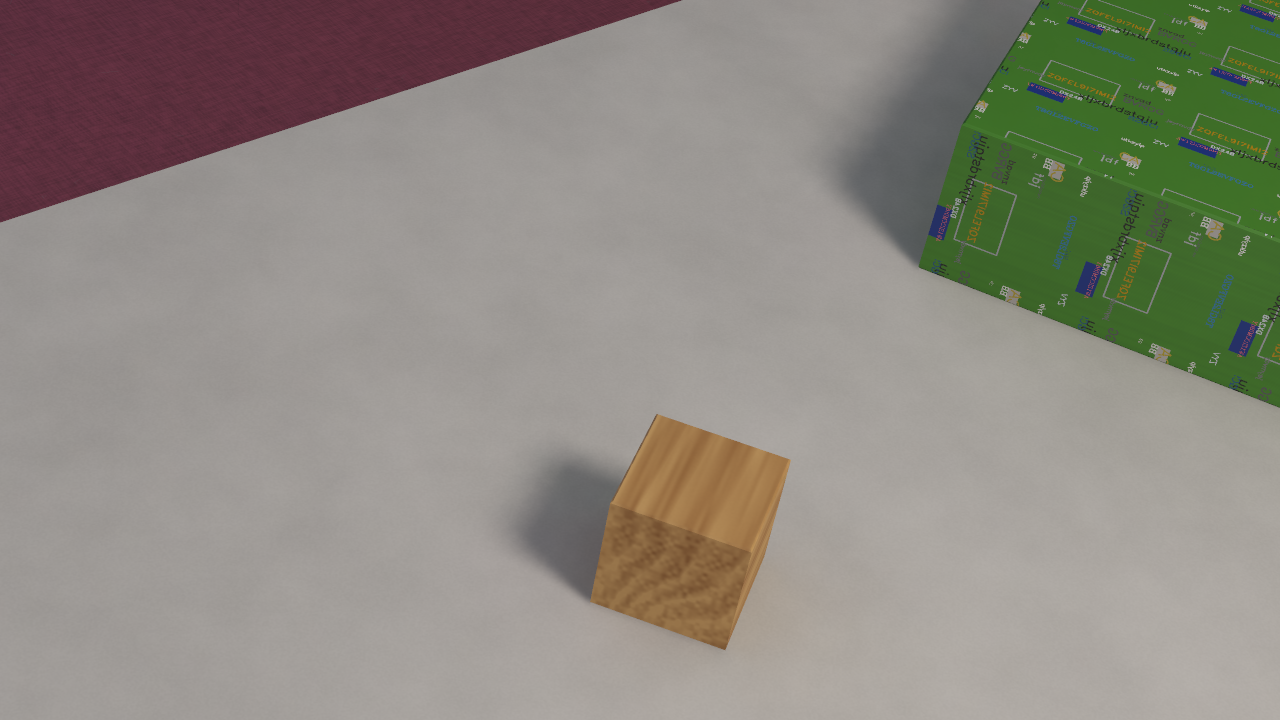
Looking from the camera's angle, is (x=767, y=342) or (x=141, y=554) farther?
(x=767, y=342)

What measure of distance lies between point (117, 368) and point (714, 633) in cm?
19.2

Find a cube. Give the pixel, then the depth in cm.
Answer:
(689, 530), 53.5 cm

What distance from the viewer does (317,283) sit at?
64.7cm

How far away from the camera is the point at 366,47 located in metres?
1.96

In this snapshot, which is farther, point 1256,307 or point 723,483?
point 1256,307

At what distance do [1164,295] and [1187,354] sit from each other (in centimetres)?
2.3

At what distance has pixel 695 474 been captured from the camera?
0.55 meters

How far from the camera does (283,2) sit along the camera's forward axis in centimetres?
200.1

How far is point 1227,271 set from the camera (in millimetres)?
654

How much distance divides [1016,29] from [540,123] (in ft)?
0.72

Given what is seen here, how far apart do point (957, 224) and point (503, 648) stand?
0.763 ft

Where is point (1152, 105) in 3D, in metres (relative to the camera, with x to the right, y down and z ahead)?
(0.171, -0.085, 0.691)

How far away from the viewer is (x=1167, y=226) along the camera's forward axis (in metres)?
0.65

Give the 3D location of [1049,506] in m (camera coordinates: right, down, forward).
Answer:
(0.123, 0.044, 0.621)

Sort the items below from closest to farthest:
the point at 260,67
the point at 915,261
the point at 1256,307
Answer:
the point at 1256,307 → the point at 915,261 → the point at 260,67

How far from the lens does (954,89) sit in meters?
0.79

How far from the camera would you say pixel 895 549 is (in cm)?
59.7
